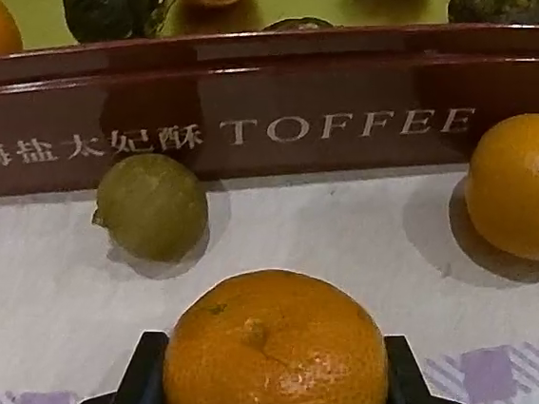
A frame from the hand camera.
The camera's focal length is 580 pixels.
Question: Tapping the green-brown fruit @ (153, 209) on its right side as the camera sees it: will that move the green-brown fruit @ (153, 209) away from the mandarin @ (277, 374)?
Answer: Yes.

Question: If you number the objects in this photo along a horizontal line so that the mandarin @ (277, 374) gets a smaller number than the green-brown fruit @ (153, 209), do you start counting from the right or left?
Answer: Right.

